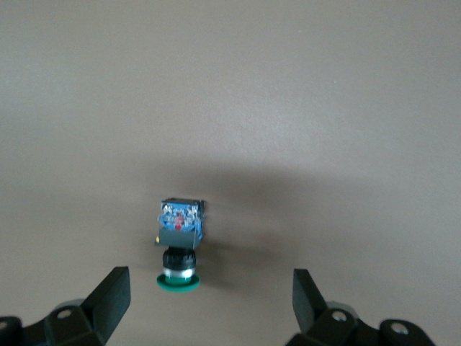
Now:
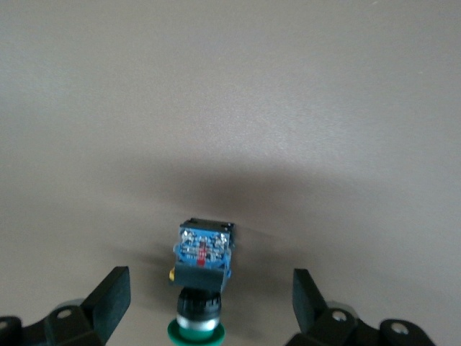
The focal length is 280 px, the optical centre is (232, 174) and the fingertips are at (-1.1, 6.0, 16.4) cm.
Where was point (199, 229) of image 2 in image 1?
[175, 203]
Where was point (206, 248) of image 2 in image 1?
[181, 217]
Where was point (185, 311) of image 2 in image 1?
[168, 264]
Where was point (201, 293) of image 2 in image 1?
[179, 250]
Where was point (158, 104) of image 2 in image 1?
[156, 105]
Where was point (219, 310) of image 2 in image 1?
[194, 263]
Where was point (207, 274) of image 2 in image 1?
[183, 236]
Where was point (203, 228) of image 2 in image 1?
[179, 203]
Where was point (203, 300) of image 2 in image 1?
[181, 255]
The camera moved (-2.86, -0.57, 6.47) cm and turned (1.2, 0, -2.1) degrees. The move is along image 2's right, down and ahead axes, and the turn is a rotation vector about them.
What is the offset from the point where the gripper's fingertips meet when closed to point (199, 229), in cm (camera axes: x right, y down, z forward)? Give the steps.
Same point in image 1: (175, 203)
Lens distortion: small
Without the rotation = (175, 203) rotated by (-1.2, 0, 2.1) degrees = (174, 207)
Shift in x = 174 - 199 = -25 px
Pixels from centre = 174 - 232 = -58 px
Depth = (focal length * move right - pixels from centre * move ahead) / shift = (280 * (-2.86) - (-58) * 6.47) / (-25) = (-800.8 - (-375.26)) / (-25) = -425.54 / (-25) = 17.0 cm
Right of the camera = (x - centre x) * depth / focal length = (199 - 232) * 17.0 / 280 = -2.0 cm
Down from the camera = (y - centre y) * depth / focal length = (229 - 174) * 17.0 / 280 = 3.3 cm
Offset = (right, down, depth) - fingertips = (-2.0, 3.3, 17.0) - (-1.1, 6.0, 16.4) = (-0.9, -2.7, 0.6) cm
Between the fingers? no
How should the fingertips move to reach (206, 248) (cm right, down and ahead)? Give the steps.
Same point in image 1: (181, 217)
Lens distortion: small
Without the rotation = (181, 217) rotated by (-1.2, 0, 2.1) degrees = (179, 221)
Shift in x = 179 - 206 = -27 px
Pixels from centre = 179 - 232 = -53 px
Depth = (focal length * move right - pixels from centre * move ahead) / shift = (280 * (-2.86) - (-53) * 6.47) / (-27) = (-800.8 - (-342.91)) / (-27) = -457.89 / (-27) = 17.0 cm
Right of the camera = (x - centre x) * depth / focal length = (206 - 232) * 17.0 / 280 = -1.6 cm
Down from the camera = (y - centre y) * depth / focal length = (248 - 174) * 17.0 / 280 = 4.5 cm
Offset = (right, down, depth) - fingertips = (-1.6, 4.5, 17.0) - (-1.1, 6.0, 16.4) = (-0.5, -1.5, 0.6) cm
Between the fingers? maybe
